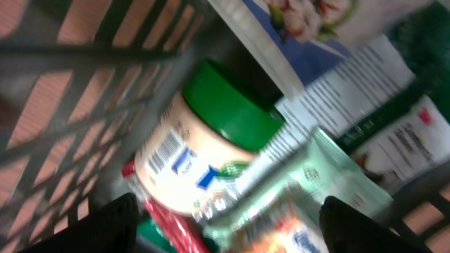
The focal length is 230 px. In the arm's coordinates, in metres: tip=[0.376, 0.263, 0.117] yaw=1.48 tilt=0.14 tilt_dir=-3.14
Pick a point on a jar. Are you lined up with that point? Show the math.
Jar: pixel (218, 126)
Spot straight below the gripper: (226, 170)
Error right in the image ≈ -0.004 m
Error up in the image ≈ 0.026 m
Image right, in the arm's axes = (cos(yaw), sin(yaw)) = (cos(1.48), sin(1.48)) = (0.091, 0.996)
Image up, in the arm's axes = (-sin(yaw), cos(yaw)) = (-0.996, 0.091)
Move = error right × image right + error up × image up = -0.004 × (0.091, 0.996) + 0.026 × (-0.996, 0.091) = (-0.026, -0.002) m
New position = tip + move = (0.376, 0.263) + (-0.026, -0.002) = (0.350, 0.261) m
Distance to move = √((-0.026)² + (-0.002)²) = 0.026 m
Lined up (within 0.02 m)? 0.026 ≥ 0.02, so no
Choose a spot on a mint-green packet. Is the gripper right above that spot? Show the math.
Mint-green packet: pixel (320, 174)
Spot straight below the gripper: (226, 170)
Error right in the image ≈ 0.071 m
Error up in the image ≈ -0.026 m
Image right, in the arm's axes = (cos(yaw), sin(yaw)) = (cos(1.48), sin(1.48)) = (0.091, 0.996)
Image up, in the arm's axes = (-sin(yaw), cos(yaw)) = (-0.996, 0.091)
Move = error right × image right + error up × image up = 0.071 × (0.091, 0.996) + (-0.026) × (-0.996, 0.091) = (0.032, 0.068) m
New position = tip + move = (0.376, 0.263) + (0.032, 0.068) = (0.408, 0.331) m
Distance to move = √(0.032² + 0.068²) = 0.075 m
Lined up (within 0.02 m)? 0.075 ≥ 0.02, so no
